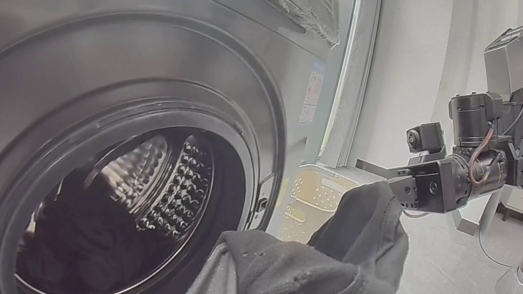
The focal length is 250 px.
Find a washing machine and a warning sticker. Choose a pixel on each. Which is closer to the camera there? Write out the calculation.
Washing machine: at (58, 43), depth ≈ 12.4 cm
Warning sticker: at (316, 79), depth ≈ 40.3 cm
Compare the depths: 12.4 < 40.3
Closer: washing machine
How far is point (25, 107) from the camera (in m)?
0.120
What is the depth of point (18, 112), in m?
0.117
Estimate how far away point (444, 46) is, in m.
1.782
